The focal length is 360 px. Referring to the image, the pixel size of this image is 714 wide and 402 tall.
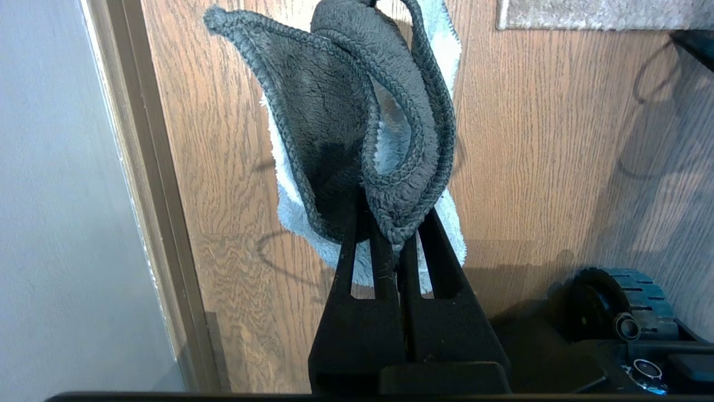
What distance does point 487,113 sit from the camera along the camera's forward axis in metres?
0.454

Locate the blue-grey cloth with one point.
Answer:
(346, 111)

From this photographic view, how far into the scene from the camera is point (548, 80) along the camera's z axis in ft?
1.427

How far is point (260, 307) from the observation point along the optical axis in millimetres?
587

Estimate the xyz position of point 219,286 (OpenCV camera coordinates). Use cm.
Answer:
(-22.0, 12.8, 57.2)

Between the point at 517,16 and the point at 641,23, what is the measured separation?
137 mm

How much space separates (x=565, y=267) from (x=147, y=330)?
0.595 m

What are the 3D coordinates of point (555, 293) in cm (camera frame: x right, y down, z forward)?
(30.6, 13.8, 56.2)

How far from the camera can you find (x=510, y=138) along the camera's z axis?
1.528 ft

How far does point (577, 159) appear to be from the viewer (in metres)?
0.474

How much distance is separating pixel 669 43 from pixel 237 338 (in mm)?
726

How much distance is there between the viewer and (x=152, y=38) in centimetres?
42.4

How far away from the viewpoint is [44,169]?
0.318 metres

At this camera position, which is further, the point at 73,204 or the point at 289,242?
the point at 289,242

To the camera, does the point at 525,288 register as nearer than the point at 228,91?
No

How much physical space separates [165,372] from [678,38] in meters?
0.779

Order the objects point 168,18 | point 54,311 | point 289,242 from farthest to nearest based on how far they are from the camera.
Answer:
point 289,242 > point 168,18 > point 54,311

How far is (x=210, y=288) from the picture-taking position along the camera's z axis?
57.5 centimetres
